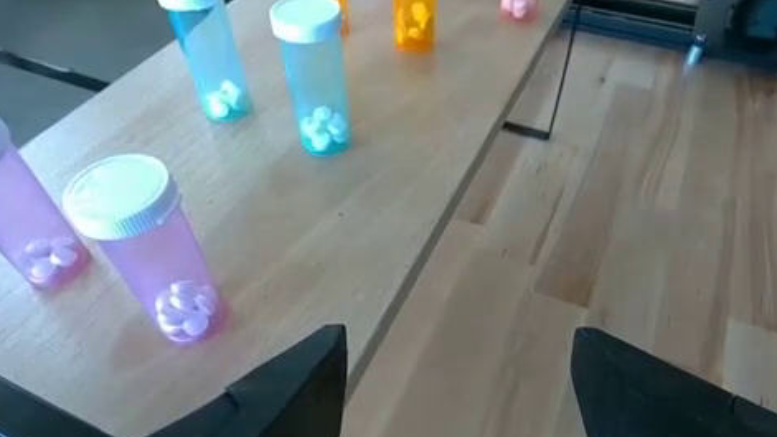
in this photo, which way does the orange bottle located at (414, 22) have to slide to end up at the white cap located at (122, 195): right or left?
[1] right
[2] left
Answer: 2
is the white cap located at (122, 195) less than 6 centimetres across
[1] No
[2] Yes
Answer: 2
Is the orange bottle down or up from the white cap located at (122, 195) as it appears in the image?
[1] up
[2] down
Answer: 1
